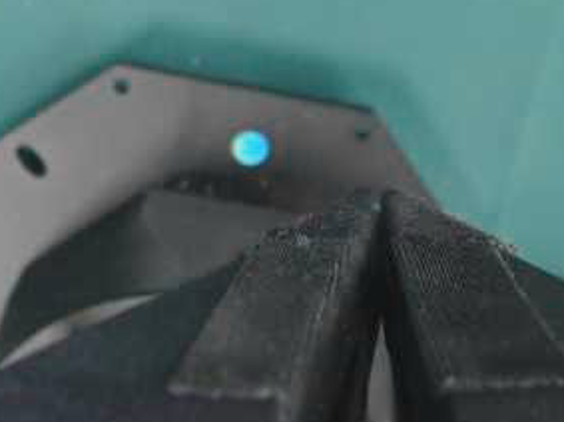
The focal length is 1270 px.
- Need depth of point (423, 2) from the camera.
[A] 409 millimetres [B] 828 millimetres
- [A] 409 millimetres
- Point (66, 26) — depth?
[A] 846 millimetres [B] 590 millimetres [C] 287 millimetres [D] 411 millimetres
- [D] 411 millimetres
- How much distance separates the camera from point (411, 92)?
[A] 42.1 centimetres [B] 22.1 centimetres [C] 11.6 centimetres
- [A] 42.1 centimetres
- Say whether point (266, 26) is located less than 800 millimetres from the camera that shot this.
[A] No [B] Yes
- [B] Yes
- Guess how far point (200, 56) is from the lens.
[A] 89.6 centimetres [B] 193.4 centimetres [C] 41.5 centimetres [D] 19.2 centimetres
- [C] 41.5 centimetres
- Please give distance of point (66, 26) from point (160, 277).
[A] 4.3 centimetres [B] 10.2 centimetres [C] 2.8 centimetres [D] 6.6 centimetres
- [B] 10.2 centimetres
